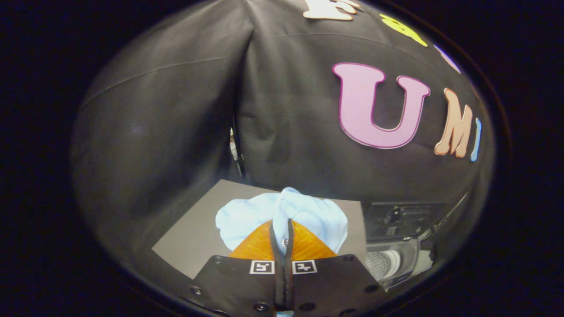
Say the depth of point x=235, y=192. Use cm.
Around 31.7 centimeters.
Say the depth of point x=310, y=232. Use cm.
Around 11.1 centimeters.
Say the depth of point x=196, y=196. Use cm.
Around 34.0 centimeters.
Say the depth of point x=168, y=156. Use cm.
Around 25.5 centimeters.
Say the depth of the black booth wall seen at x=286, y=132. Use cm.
Around 45.5 centimeters.
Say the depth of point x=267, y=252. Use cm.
Around 8.0 centimeters.
